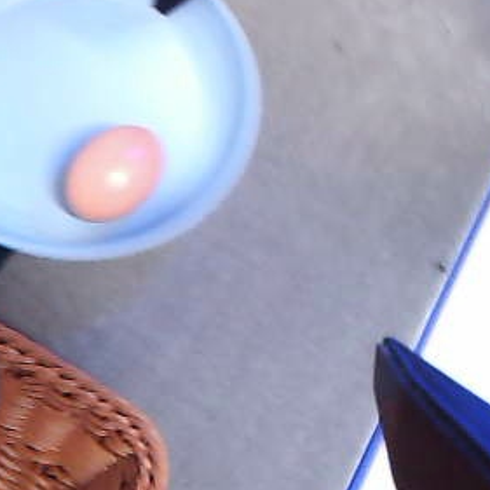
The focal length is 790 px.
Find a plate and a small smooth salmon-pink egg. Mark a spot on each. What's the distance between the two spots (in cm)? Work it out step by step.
Plate: at (37, 46), depth ≈ 46.3 cm
Small smooth salmon-pink egg: at (114, 171), depth ≈ 41.6 cm
Gap across the image ≈ 8.9 cm
Depth gap = 46.3 − 41.6 = 4.7 cm
Distance = √(gap across the image² + depth gap²) = √(8.9² + 4.7²) = 10.1 cm
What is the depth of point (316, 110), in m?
0.524
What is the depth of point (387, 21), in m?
0.565
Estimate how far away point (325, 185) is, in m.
0.501
